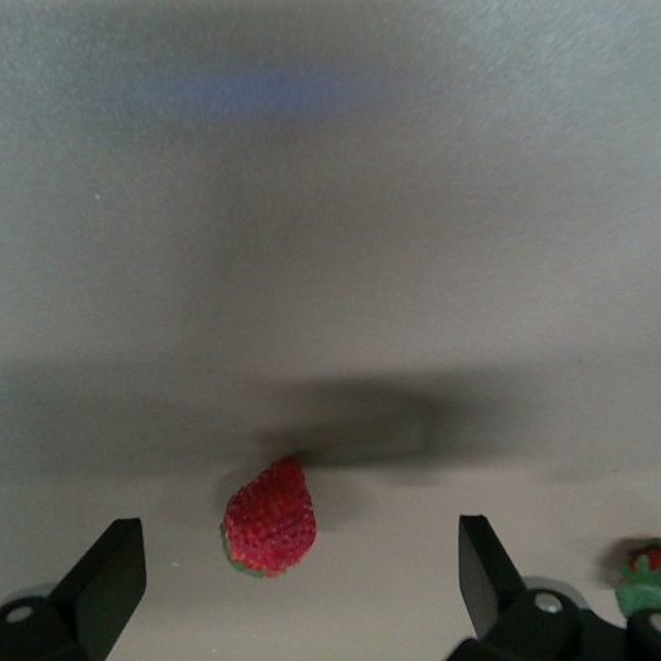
[request] how wide the strawberry @ (268, 529) is, in centimetres? Roughly is fine.
[reply] Approximately 3 cm
[request] what depth is the strawberry @ (268, 529) at
(in centimetres) Roughly is fine.
[reply] Approximately 17 cm
